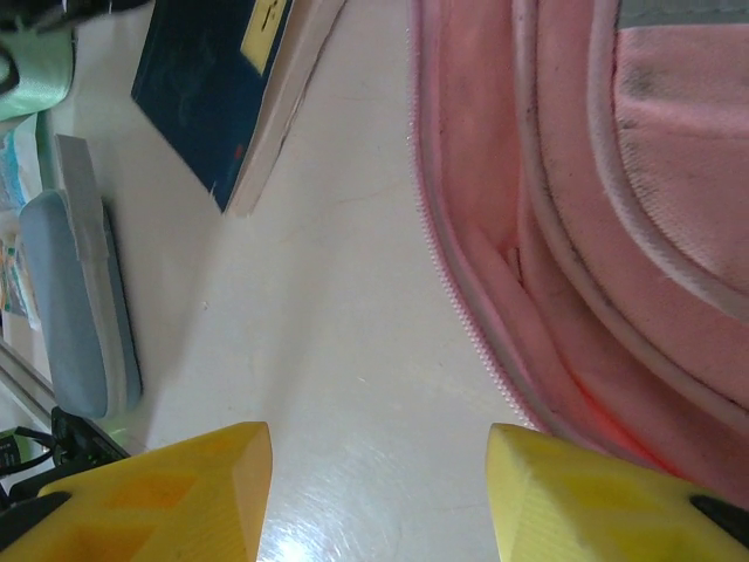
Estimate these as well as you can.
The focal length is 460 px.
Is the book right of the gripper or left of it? Left.
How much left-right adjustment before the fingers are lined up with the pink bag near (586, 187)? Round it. Right 0.05 metres.
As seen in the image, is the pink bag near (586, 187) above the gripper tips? Yes.
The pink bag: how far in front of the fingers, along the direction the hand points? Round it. Around 0.04 metres.
